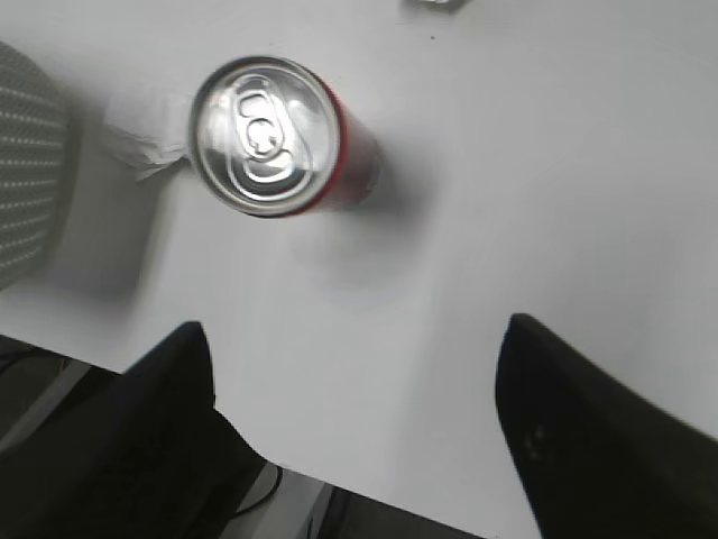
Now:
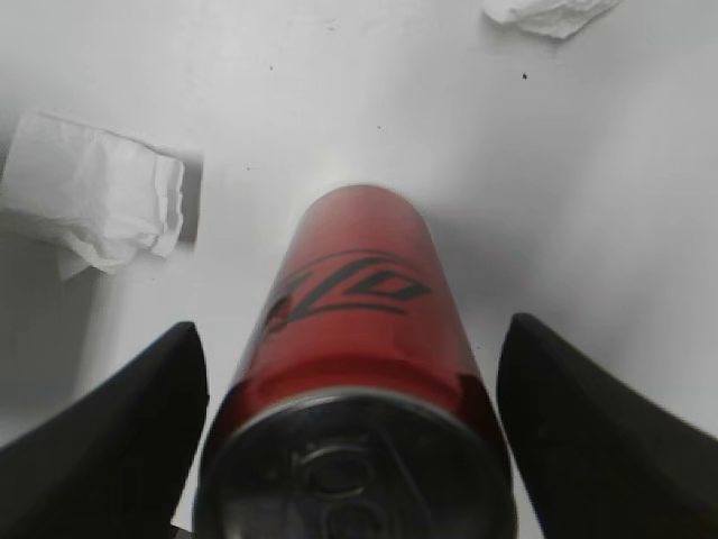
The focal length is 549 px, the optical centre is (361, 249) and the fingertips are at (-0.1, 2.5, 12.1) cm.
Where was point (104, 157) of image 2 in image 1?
[167, 106]
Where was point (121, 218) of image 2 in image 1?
[175, 137]
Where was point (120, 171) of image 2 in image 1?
[176, 112]
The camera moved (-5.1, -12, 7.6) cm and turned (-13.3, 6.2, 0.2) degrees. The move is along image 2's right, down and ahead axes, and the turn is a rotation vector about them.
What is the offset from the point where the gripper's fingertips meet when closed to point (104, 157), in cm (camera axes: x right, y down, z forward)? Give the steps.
In image 1: (167, 106)
Lens distortion: small
With the camera's turn undone = (167, 106) rotated by (13.3, -6.2, -0.2) degrees = (73, -52)
Parallax in y = -52 - 157 = -209 px
Pixels from centre = -52 - 249 = -301 px
Depth = (focal length × move down - pixels from centre × move ahead) / parallax = (549 × (-12) - (-301) × 7.6) / (-209) = (-6588 - (-2287.6)) / (-209) = -4300.4 / (-209) = 20.6 cm
Right of the camera ≈ -9.5 cm
Down from the camera ≈ -3.4 cm
Offset = (right, down, depth) - fingertips = (-9.5, -3.4, 20.6) - (-0.1, 2.5, 12.1) = (-9.4, -5.9, 8.5) cm
Between the fingers? no
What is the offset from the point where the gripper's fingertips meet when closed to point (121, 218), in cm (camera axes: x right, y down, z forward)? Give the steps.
In image 1: (175, 137)
Lens distortion: small
With the camera's turn undone = (175, 137) rotated by (13.3, -6.2, -0.2) degrees = (86, -13)
Parallax in y = -13 - 218 = -231 px
Pixels from centre = -13 - 249 = -262 px
Depth = (focal length × move down - pixels from centre × move ahead) / parallax = (549 × (-12) - (-262) × 7.6) / (-231) = (-6588 - (-1991.2)) / (-231) = -4596.8 / (-231) = 19.9 cm
Right of the camera = (x - centre x) × depth / focal length = (121 - 361) × 19.9 / 549 = -8.7 cm
Down from the camera = (y - centre y) × depth / focal length = (218 - 249) × 19.9 / 549 = -1.1 cm
Offset = (right, down, depth) - fingertips = (-8.7, -1.1, 19.9) - (-0.1, 2.5, 12.1) = (-8.6, -3.6, 7.8) cm
Between the fingers? no
